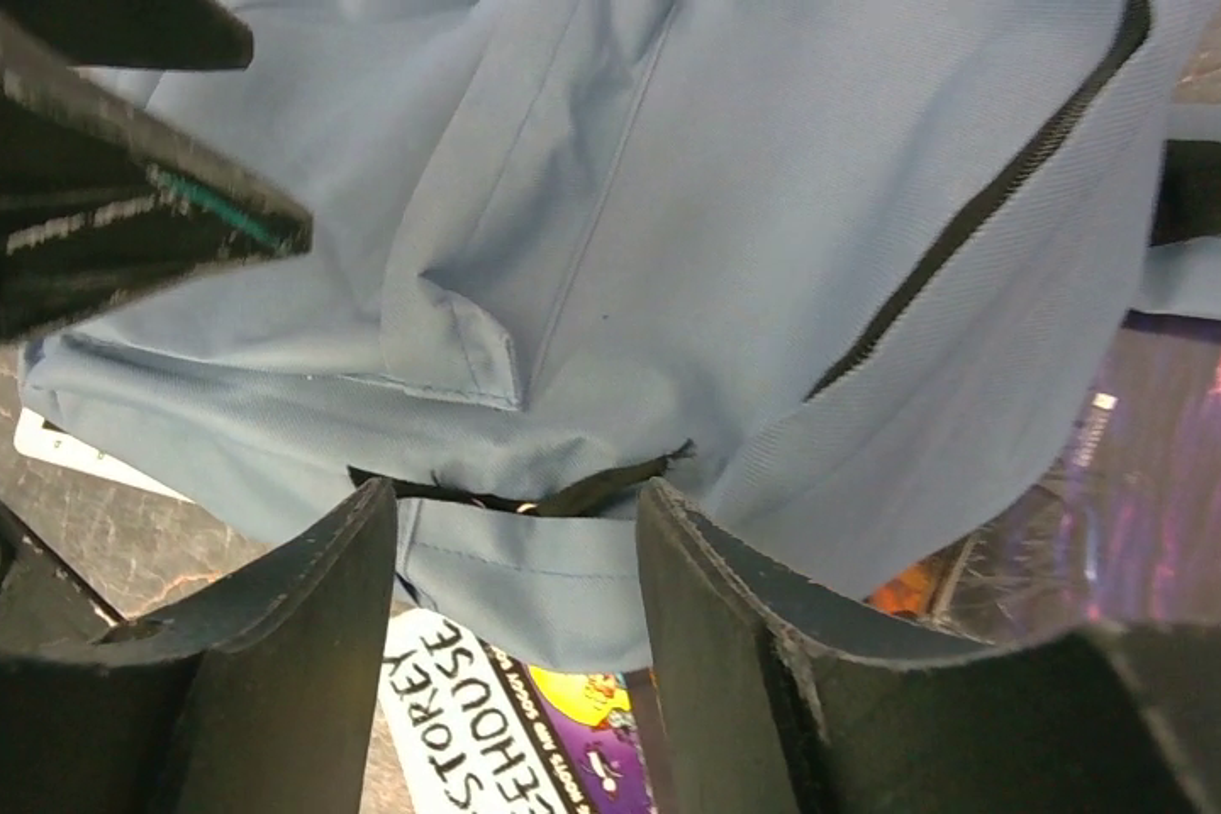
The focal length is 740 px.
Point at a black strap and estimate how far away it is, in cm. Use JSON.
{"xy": [1203, 168], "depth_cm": 22.1}
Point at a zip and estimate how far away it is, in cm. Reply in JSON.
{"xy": [864, 346], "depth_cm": 15.7}
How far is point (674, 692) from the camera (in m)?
0.11
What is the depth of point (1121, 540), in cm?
21.0
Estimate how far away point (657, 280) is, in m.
0.26
